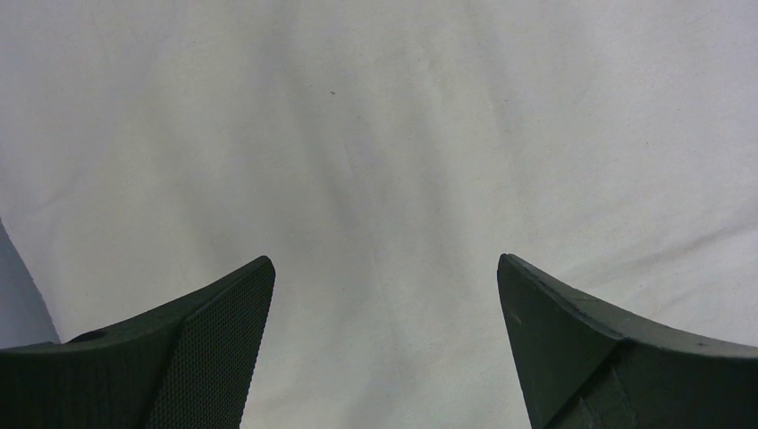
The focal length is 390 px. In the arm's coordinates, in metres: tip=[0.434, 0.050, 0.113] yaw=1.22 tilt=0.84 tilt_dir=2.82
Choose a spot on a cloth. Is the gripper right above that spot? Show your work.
Cloth: pixel (380, 142)
Spot straight below the gripper: (390, 240)
Error right in the picture: about -0.006 m
Error up in the picture: about 0.061 m
Picture right, in the arm's axes = (cos(yaw), sin(yaw)) = (cos(1.22), sin(1.22)) = (0.344, 0.939)
Picture up, in the arm's axes = (-sin(yaw), cos(yaw)) = (-0.939, 0.344)
Move = error right * picture right + error up * picture up = -0.006 * (0.344, 0.939) + 0.061 * (-0.939, 0.344) = (-0.059, 0.015) m
Goal = tip + move = (0.434, 0.050) + (-0.059, 0.015) = (0.375, 0.065) m
Length of the move = sqrt((-0.059)^2 + 0.015^2) = 0.061 m
Lined up (within 0.02 m)? 0.061 >= 0.02, so no
